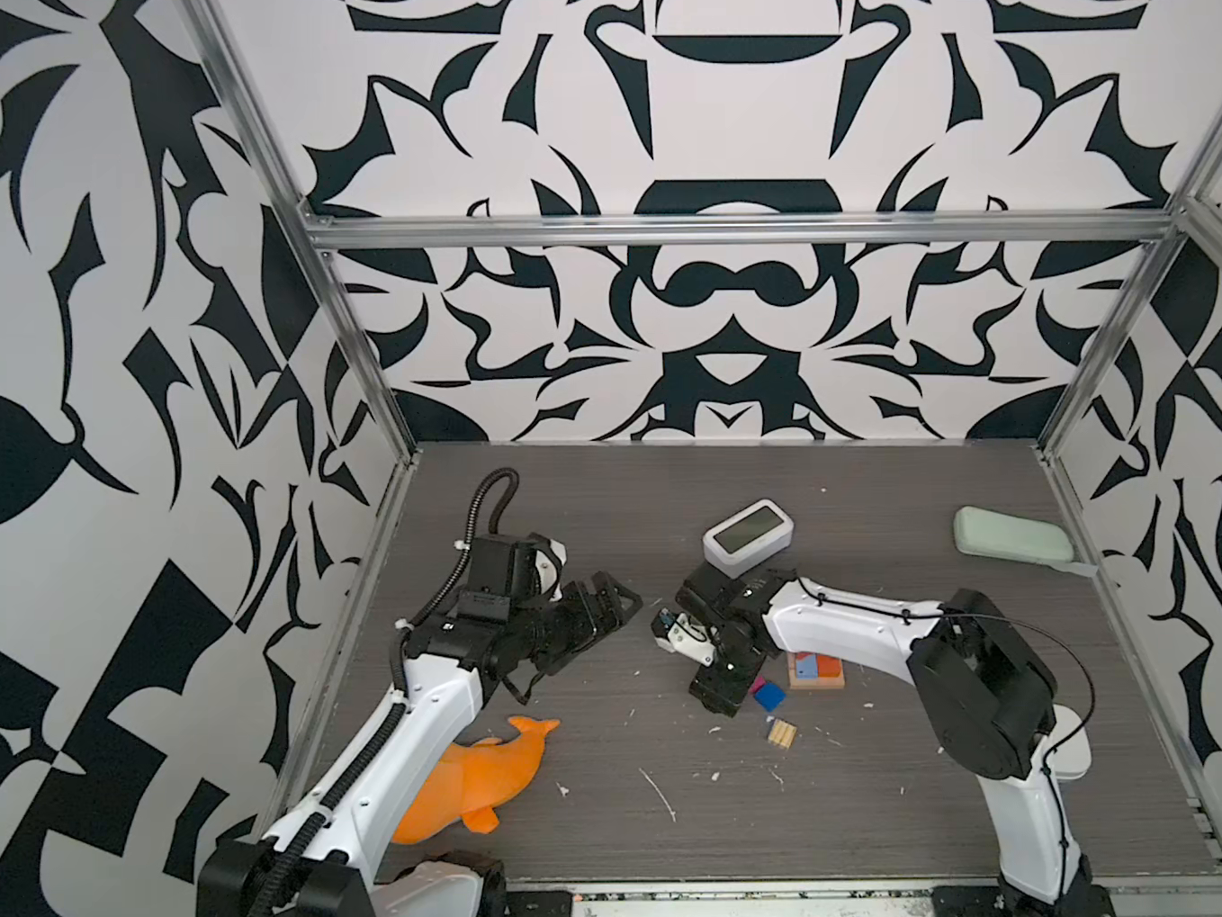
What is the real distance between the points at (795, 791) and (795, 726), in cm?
8.0
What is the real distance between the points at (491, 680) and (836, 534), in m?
0.642
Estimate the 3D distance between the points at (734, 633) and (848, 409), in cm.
65.5
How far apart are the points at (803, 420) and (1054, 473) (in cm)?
47.6
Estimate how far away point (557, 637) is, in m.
0.715
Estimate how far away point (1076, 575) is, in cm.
105.1
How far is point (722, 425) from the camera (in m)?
1.258
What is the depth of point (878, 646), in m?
0.580
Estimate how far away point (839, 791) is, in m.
0.852
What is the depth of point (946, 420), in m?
1.247
